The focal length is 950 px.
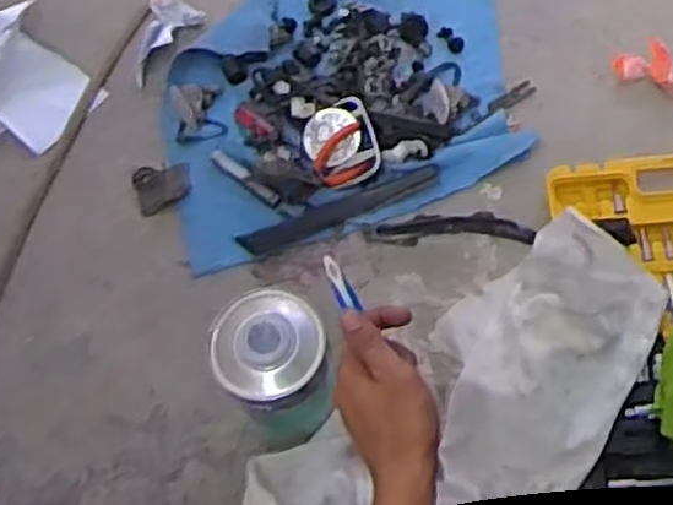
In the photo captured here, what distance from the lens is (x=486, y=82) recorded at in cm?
108.4

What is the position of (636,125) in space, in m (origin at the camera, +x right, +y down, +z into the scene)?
(0.329, -0.139, 1.032)

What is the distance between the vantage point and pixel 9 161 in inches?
43.46

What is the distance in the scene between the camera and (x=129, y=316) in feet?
3.283

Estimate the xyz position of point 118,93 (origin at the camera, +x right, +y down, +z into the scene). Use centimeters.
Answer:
(-26.3, -19.1, 116.0)

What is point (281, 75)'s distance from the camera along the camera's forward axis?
1102 millimetres

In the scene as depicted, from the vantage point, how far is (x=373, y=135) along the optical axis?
1039 millimetres

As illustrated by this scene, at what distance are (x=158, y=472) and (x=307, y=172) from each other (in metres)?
0.349

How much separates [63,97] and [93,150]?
75 millimetres

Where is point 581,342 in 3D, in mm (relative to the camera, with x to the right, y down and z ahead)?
(229, 84, 881)

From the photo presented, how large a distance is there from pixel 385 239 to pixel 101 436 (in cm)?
36.0

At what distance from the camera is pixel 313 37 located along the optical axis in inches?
44.70

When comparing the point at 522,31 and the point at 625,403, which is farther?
the point at 522,31

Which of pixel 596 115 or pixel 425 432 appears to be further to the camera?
pixel 596 115

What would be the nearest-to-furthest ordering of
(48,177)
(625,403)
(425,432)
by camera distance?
(425,432) < (625,403) < (48,177)

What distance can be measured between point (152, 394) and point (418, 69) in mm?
473

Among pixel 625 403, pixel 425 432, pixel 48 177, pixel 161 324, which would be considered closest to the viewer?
pixel 425 432

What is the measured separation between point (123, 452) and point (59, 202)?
308mm

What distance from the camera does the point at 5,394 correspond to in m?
1.004

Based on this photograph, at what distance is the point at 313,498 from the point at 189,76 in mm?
538

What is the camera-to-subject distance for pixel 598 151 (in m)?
1.018

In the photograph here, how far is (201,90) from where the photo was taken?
44.25 inches

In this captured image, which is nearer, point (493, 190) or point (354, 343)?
point (354, 343)
